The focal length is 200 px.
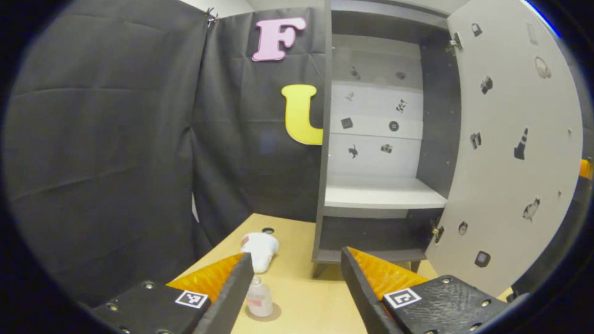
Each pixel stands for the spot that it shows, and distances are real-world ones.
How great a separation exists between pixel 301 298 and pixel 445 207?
0.526m

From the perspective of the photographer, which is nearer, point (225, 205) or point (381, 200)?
point (381, 200)

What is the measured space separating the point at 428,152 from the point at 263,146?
2.486 feet

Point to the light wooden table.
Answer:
[310, 312]

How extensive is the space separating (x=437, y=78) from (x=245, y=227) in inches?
43.92

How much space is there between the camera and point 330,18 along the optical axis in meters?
0.361

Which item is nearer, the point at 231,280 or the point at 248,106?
the point at 231,280

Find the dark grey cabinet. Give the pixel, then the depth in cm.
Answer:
[382, 131], 70.6 cm

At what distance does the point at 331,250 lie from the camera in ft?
1.906

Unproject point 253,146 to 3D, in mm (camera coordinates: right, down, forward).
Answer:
(-225, -121, 1004)

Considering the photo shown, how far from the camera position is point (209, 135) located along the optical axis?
103.4 centimetres

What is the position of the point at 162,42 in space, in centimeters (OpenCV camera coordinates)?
(-71.8, -72.8, 66.7)

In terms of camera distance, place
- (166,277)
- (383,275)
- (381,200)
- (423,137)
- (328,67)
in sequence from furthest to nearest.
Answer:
1. (166,277)
2. (423,137)
3. (381,200)
4. (328,67)
5. (383,275)

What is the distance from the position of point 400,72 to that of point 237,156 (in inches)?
35.94

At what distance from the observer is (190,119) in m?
0.996

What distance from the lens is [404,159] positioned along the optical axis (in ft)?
2.346

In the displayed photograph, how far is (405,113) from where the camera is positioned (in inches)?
26.31

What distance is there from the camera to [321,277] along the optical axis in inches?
23.80

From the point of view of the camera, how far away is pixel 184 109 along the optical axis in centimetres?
93.1

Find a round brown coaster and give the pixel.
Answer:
(267, 316)
